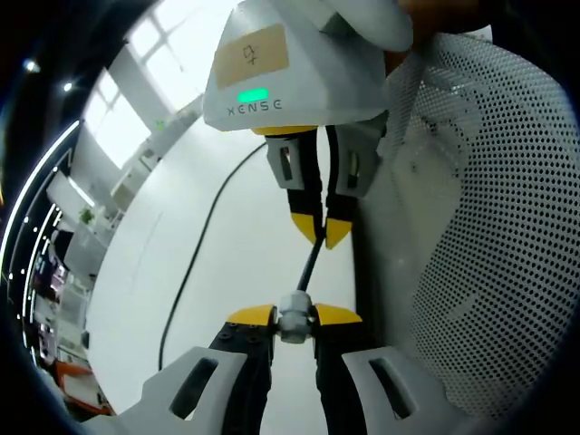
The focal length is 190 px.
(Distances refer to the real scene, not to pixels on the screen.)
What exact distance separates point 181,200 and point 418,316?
606 millimetres

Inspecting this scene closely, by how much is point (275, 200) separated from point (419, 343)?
30.4 centimetres

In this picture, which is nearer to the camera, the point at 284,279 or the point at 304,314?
the point at 304,314

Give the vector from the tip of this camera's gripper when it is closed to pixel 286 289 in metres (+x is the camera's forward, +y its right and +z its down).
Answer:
(0.116, -0.011, 0.029)

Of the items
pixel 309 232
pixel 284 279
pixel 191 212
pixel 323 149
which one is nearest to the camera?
pixel 309 232

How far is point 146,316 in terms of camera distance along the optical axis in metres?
0.289

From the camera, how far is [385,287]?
0.625 feet

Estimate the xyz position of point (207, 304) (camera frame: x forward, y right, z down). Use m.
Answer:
(0.258, -0.133, 0.133)

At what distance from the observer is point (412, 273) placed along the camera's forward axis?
0.596ft

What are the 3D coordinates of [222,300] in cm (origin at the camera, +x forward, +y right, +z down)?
(25.5, -10.5, 12.0)

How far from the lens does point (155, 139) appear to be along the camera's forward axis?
1141 mm

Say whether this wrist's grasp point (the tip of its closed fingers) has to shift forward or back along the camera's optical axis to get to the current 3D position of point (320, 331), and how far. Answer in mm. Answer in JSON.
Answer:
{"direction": "back", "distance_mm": 37}

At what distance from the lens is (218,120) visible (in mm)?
57

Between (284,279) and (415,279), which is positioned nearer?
(415,279)

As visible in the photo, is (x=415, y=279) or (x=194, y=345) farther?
(x=194, y=345)

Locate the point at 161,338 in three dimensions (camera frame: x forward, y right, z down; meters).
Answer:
(0.244, -0.246, 0.222)

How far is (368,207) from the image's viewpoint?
254mm

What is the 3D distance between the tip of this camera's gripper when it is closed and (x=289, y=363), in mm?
118

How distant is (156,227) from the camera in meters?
0.488

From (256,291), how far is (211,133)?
2.899 ft

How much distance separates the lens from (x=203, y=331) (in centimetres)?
23.2

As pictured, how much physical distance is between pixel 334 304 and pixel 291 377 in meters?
0.101

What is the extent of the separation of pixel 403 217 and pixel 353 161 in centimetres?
15.9

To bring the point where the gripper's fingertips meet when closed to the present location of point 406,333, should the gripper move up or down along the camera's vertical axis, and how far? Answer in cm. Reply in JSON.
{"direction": "down", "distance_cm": 6.0}

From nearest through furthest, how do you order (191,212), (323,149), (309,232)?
1. (309,232)
2. (323,149)
3. (191,212)

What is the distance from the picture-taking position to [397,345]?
147mm

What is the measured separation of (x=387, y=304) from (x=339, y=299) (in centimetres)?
5.6
